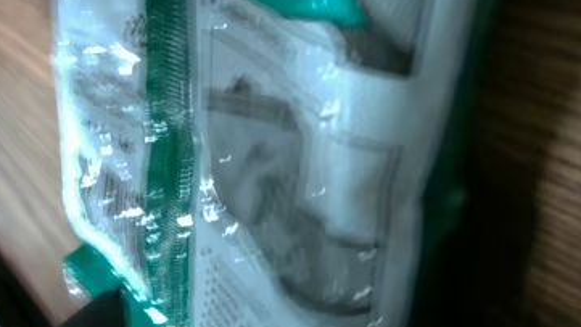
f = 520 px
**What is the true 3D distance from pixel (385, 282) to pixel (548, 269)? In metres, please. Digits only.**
0.024

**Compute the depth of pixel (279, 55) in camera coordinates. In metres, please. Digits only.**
0.085

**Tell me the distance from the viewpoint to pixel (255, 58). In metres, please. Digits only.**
0.090

